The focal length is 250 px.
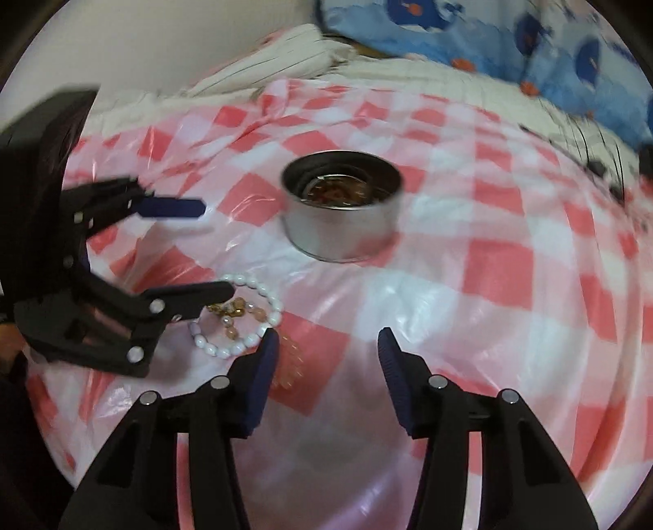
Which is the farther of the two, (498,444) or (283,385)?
(283,385)

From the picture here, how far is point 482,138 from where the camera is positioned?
0.294 m

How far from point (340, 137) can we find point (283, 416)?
1.026 feet

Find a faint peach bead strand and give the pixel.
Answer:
(292, 359)

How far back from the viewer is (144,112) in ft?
1.185

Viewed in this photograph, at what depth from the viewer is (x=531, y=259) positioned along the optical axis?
0.148m

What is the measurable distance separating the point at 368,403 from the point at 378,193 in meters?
0.164

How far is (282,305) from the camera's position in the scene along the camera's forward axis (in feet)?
0.549

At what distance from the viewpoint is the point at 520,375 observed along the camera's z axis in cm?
11.0

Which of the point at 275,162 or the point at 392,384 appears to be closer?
the point at 392,384

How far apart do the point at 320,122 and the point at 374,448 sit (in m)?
0.433

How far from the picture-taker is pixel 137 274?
170 millimetres

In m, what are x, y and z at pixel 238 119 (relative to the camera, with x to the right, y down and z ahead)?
(-0.173, -0.298, 0.397)

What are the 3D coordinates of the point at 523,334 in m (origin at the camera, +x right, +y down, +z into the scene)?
(0.126, 0.040, 0.123)

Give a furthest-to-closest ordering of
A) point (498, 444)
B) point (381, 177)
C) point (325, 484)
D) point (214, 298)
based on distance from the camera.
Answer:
point (381, 177), point (214, 298), point (325, 484), point (498, 444)

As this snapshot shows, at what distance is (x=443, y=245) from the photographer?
179 mm

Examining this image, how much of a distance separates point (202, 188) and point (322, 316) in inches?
7.38

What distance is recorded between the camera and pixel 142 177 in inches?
11.64
